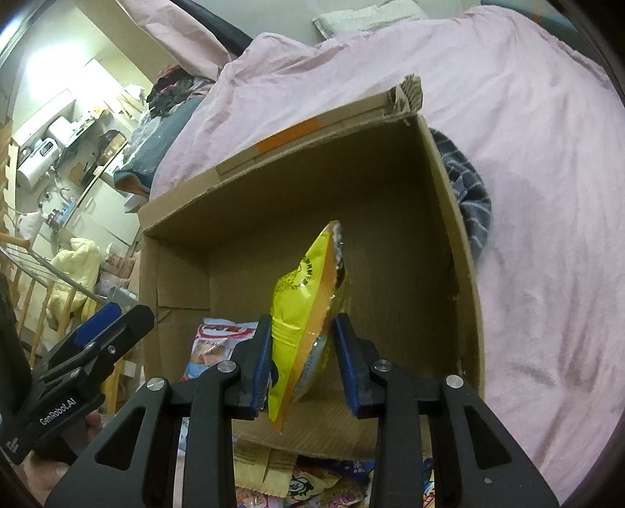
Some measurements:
<question>The spot at [316, 387] and the spot at [176, 108]: which of them is farther from the lens?</question>
<answer>spot at [176, 108]</answer>
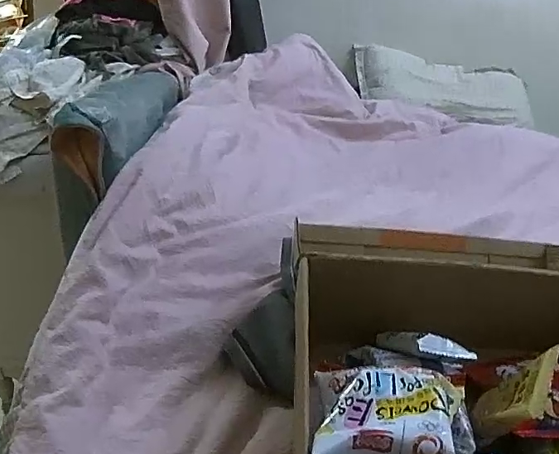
<question>The spot at [373, 70] and the spot at [145, 381]: which of them is farther from the lens?</question>
<answer>spot at [373, 70]</answer>
